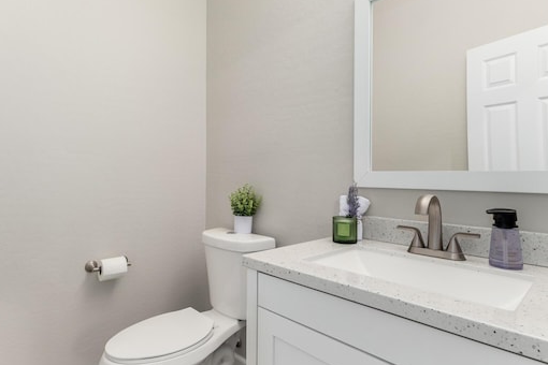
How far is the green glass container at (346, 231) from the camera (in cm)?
114.9
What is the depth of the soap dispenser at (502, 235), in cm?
82.7
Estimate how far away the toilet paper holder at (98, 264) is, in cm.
154.9
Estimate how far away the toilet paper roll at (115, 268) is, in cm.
154.8
